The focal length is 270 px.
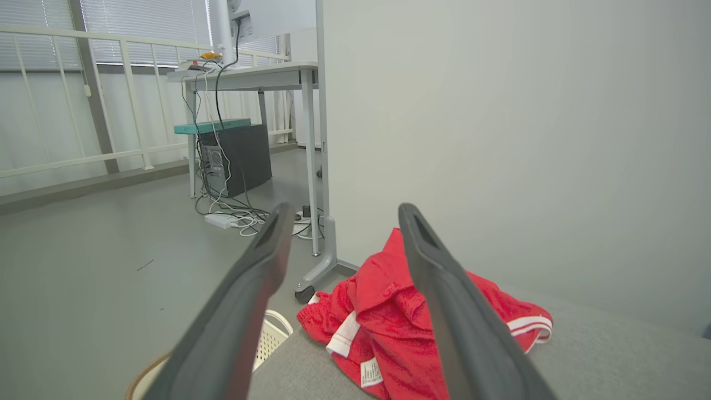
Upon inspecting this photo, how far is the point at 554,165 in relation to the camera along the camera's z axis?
0.57m

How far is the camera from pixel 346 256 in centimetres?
100.2

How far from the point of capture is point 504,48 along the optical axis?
56.0 centimetres

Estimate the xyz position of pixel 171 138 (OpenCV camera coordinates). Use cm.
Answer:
(-164.4, -50.0, 239.5)

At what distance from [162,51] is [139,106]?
1.596 ft

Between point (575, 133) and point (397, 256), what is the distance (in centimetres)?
47.9

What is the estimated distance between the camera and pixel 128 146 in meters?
2.16

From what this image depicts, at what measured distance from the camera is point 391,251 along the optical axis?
0.36 metres

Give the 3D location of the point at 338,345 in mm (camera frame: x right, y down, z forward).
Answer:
(-18, 168, 298)

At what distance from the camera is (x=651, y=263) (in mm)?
517

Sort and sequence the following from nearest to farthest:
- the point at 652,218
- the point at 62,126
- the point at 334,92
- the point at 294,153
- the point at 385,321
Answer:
the point at 385,321
the point at 652,218
the point at 334,92
the point at 62,126
the point at 294,153

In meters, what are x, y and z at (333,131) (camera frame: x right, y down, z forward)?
(-0.069, -0.196, 0.863)

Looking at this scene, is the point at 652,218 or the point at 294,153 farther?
the point at 294,153

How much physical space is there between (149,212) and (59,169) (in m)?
0.94

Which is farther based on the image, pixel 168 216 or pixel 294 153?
pixel 294 153

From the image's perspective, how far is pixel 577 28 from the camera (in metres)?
0.49

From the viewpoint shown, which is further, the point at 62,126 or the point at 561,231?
the point at 62,126

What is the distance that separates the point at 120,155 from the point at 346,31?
229.6 cm

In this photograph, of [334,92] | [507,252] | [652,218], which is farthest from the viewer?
[334,92]

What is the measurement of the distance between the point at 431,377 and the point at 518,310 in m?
0.16

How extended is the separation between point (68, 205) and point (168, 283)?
1.52 m

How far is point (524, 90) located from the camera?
1.846 feet

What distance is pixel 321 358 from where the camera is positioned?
309 millimetres
